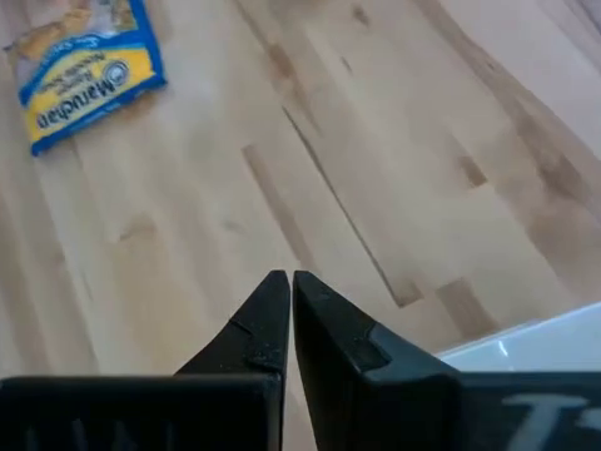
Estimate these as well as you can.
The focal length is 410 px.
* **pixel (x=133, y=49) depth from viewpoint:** 321 millimetres
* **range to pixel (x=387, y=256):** 272 millimetres
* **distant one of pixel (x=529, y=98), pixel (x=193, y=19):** pixel (x=193, y=19)
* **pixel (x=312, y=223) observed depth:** 286 millimetres
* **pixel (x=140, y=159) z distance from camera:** 327 millimetres
